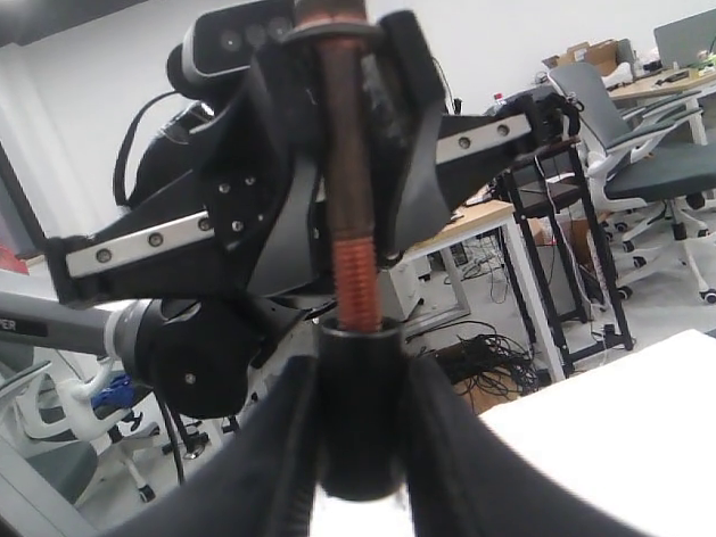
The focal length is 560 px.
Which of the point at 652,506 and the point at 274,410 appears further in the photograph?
the point at 652,506

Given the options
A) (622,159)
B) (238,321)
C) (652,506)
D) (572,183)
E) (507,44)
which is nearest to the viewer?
(238,321)

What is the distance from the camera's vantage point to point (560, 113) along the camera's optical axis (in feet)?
6.527

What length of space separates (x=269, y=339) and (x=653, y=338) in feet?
7.212

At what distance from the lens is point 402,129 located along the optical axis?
0.123 metres

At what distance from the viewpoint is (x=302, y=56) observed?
110 millimetres

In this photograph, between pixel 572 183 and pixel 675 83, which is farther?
pixel 675 83

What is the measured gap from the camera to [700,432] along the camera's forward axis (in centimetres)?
57.3

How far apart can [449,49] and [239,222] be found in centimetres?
428.7

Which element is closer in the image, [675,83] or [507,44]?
[675,83]

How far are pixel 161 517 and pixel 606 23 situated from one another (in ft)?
15.728

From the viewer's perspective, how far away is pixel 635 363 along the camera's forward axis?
2.393 ft

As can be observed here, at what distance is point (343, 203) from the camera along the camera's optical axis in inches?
4.29

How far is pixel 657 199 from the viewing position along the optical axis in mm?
2316

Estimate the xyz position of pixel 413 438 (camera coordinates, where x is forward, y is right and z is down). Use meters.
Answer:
(0.102, 0.010, 0.030)

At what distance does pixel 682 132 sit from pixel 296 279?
3474 mm

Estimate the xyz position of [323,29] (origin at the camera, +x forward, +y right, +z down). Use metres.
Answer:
(0.104, -0.006, -0.045)

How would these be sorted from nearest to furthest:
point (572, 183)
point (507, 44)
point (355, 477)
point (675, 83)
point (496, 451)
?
1. point (496, 451)
2. point (355, 477)
3. point (572, 183)
4. point (675, 83)
5. point (507, 44)

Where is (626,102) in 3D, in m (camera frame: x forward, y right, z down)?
(3.267, 1.583, -0.977)

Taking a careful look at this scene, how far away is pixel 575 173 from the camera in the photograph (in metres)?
2.114

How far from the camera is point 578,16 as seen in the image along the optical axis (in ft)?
13.335

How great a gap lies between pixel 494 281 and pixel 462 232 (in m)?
1.661

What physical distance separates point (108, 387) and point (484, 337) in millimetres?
1604
